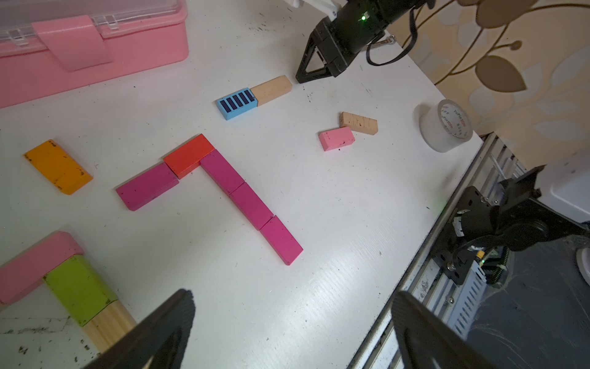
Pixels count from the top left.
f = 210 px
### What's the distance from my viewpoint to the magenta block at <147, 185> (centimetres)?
24.9 cm

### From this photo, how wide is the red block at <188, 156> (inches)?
1.4 in

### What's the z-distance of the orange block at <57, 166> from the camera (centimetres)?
22.8 cm

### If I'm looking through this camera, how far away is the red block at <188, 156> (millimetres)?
273 mm

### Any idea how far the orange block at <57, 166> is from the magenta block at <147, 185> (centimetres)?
8.9 cm

